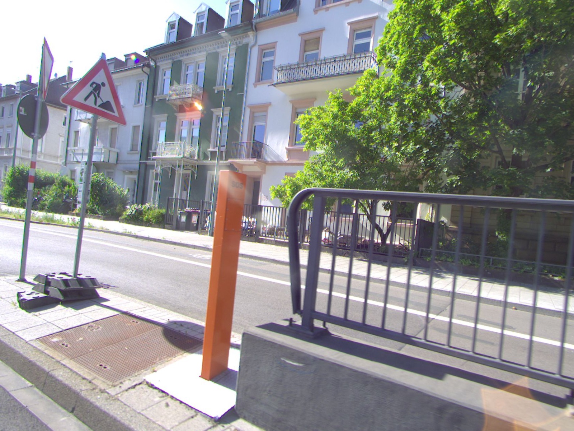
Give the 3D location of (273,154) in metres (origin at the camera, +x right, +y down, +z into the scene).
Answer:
(-0.74, -3.34, 20.56)

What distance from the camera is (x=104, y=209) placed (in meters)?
22.7

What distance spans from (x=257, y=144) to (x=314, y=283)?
1633 cm

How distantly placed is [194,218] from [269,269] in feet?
35.6

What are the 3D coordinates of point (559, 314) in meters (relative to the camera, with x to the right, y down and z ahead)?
(5.18, 1.81, 6.40)

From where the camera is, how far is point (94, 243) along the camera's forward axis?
11111 millimetres

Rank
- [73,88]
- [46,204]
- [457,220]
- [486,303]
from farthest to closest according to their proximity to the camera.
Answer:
[46,204]
[457,220]
[486,303]
[73,88]

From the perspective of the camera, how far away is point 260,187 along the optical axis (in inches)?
827

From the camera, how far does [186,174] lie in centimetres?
2579

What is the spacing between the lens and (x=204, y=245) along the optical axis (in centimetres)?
1271

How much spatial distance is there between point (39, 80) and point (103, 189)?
19905mm

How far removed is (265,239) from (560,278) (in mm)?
12162

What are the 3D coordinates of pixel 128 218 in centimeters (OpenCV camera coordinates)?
(-871, 19, 2004)

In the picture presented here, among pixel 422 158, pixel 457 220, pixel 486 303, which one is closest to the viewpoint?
pixel 486 303

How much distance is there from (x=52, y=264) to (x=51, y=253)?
1.66 meters

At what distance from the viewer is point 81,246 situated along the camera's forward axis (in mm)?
10097

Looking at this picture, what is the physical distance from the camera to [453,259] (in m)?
10.6

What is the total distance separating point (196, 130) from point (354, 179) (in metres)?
16.3

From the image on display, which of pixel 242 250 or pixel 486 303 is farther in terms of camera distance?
pixel 486 303

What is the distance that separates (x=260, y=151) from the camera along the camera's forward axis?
75.4ft

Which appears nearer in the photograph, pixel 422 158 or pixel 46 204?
pixel 422 158

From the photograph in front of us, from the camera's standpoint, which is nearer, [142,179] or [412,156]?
[412,156]

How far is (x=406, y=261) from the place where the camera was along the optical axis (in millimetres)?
11383
